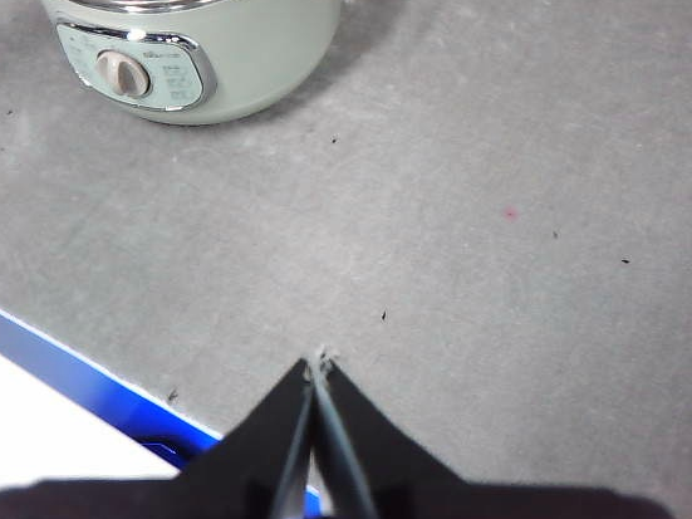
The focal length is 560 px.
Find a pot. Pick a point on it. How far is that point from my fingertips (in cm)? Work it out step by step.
Where the fingertips would meet: at (319, 371), depth ~ 13.4 cm
Pot: at (187, 38), depth ~ 39.0 cm
Ahead = object depth - fingertip depth = 39.0 - 13.4 = 25.6 cm
Right of the fingertips ~ -9.1 cm
Down from the fingertips ~ -17.9 cm
Distance = sqrt(ahead**2 + right**2 + down**2) = sqrt(25.6**2 + (-9.1)**2 + (-17.9)**2) = 32.5 cm
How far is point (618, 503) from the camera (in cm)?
5.7
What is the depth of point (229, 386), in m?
0.40
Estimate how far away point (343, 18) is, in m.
0.54
